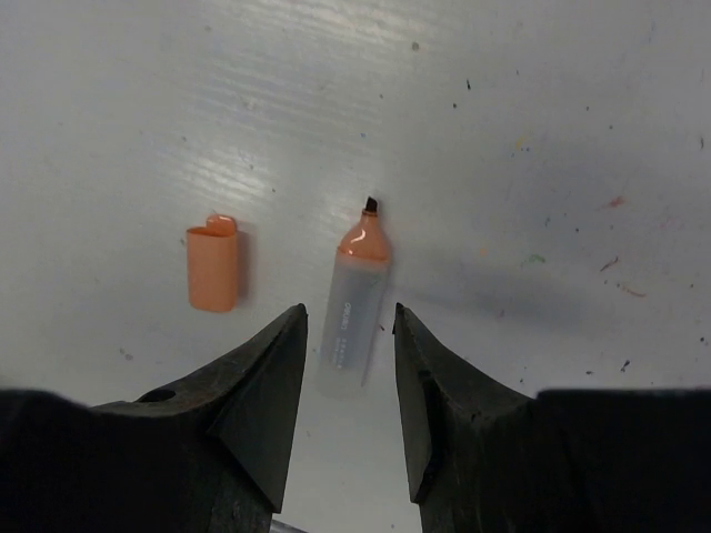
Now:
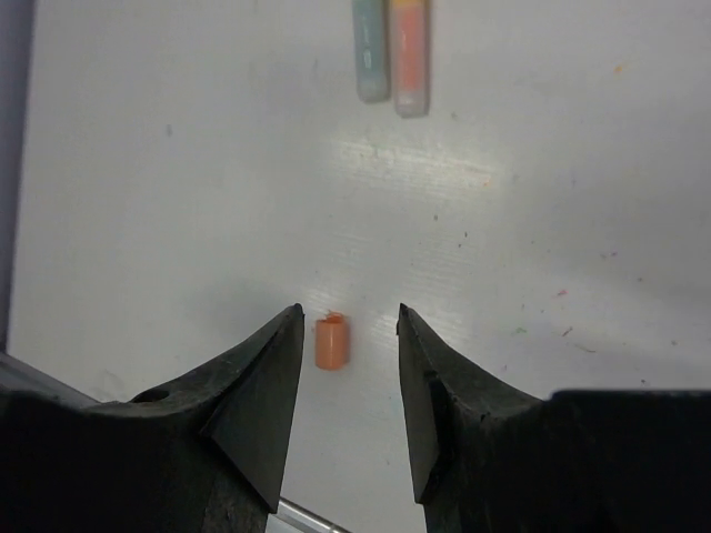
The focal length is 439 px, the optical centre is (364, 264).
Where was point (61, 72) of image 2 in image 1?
out of view
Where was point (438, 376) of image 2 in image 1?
on the gripper
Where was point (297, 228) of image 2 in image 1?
[141, 49]
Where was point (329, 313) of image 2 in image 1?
[212, 216]
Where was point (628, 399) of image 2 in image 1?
on the gripper
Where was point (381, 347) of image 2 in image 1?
[303, 273]
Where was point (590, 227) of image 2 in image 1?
[693, 86]
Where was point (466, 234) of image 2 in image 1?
[467, 85]
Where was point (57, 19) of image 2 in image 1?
out of view
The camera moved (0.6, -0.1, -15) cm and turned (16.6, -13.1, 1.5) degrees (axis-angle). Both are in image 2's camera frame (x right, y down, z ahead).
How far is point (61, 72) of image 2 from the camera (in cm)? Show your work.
In image 1: out of view, so can't triangulate
Estimated depth ~ 48.3 cm
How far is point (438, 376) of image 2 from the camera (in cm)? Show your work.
In image 1: it moves with the camera, so can't triangulate
Estimated depth ~ 8.8 cm
